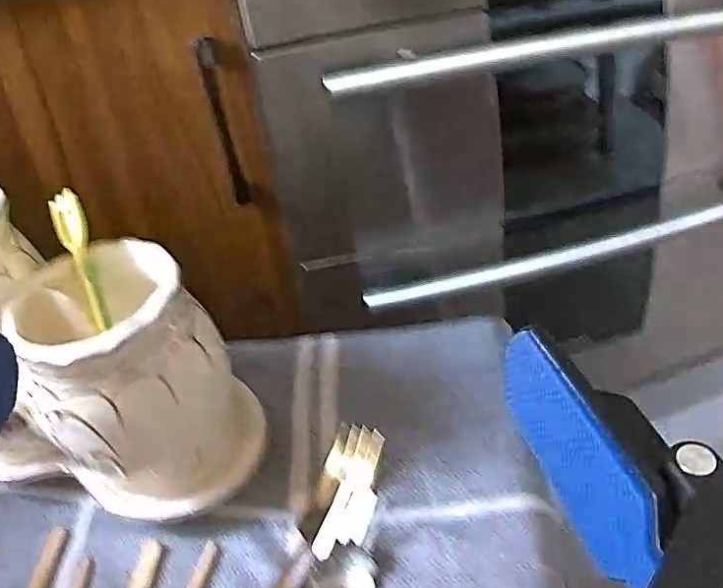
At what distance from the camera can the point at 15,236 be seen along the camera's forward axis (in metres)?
0.258

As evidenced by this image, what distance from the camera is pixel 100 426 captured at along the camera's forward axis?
0.730 feet

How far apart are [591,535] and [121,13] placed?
1.573ft

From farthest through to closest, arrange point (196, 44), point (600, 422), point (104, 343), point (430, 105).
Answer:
point (430, 105) → point (196, 44) → point (104, 343) → point (600, 422)

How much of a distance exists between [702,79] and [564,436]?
23.02 inches

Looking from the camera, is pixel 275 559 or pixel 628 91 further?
pixel 628 91

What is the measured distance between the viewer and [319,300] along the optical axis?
61.3 centimetres

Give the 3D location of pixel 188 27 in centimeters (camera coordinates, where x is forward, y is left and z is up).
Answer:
(43.5, 13.6, 21.2)

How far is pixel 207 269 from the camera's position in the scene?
0.575 metres

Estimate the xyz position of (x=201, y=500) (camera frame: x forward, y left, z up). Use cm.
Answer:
(26.2, 6.9, -9.8)

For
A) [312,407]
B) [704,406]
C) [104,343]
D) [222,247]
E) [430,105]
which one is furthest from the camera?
[704,406]

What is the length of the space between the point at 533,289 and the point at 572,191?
0.118 m

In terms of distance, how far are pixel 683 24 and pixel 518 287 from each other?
1.042 feet

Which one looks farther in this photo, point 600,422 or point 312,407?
point 312,407

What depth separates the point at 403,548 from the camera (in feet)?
0.841

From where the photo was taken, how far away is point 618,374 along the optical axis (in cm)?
76.5

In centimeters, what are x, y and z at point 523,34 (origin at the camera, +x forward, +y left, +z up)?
(48.0, -14.8, 21.6)

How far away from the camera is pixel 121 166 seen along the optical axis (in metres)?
0.499

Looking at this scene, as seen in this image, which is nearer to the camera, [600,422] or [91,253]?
[600,422]

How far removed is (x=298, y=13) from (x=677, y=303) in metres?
0.580

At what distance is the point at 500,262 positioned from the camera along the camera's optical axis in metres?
0.620

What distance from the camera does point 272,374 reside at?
351 millimetres

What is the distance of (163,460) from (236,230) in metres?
0.336
